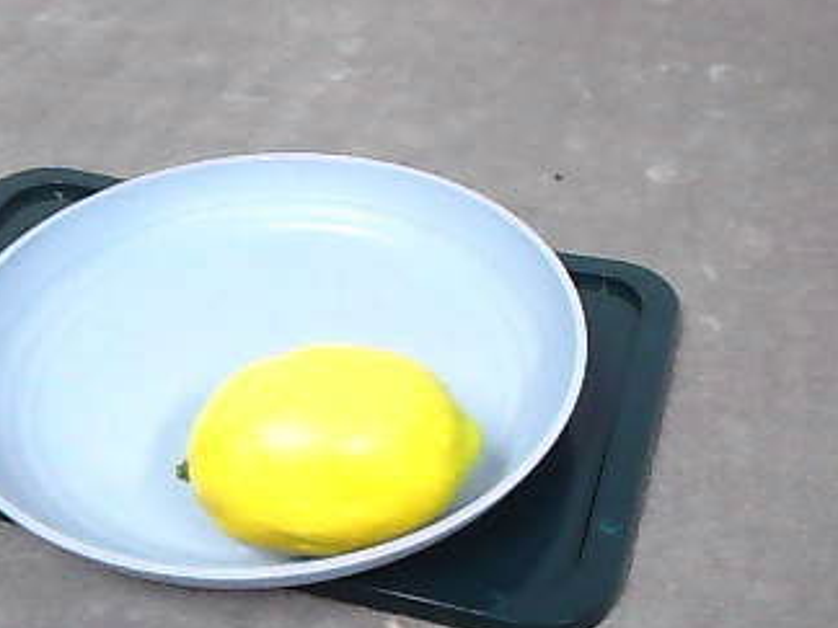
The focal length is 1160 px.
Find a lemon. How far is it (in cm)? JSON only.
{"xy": [332, 448], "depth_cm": 29.2}
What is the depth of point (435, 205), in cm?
40.4
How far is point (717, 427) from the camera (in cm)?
36.7
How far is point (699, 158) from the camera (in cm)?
46.6
